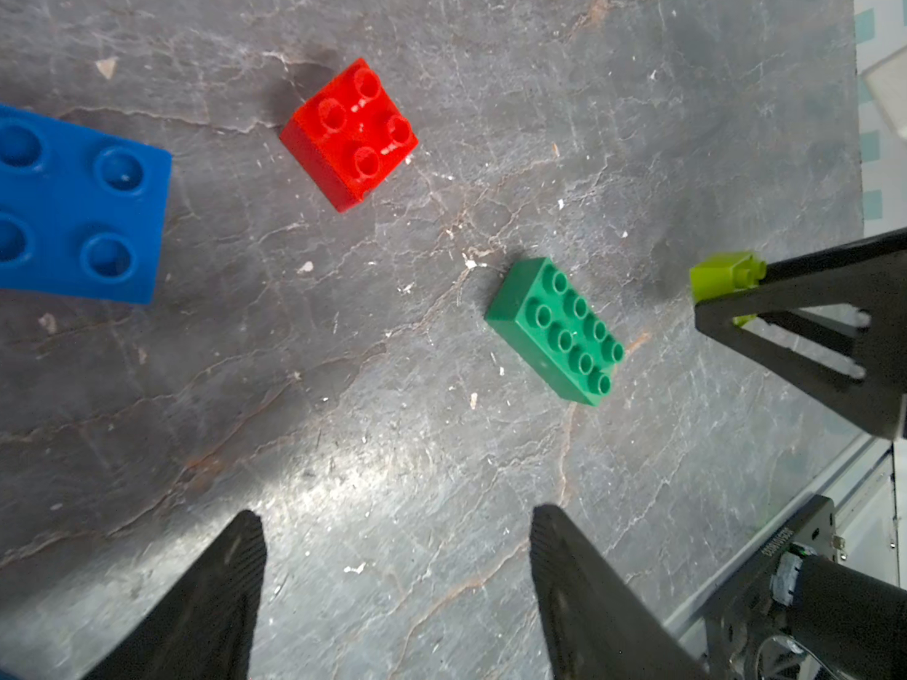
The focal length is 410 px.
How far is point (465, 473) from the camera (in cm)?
17.5
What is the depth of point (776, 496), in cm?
32.6
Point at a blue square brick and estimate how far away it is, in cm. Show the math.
Location: (64, 197)
Edges: (49, 292), (76, 125)
Size in the image = √((76 − 49)² + (292 − 125)²) = 169 px
Physical size ≈ 3.1 cm
Depth = focal length × physical size / size in the image = 410 × 3.1 / 169 = 7.5 cm
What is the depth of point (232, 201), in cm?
13.1
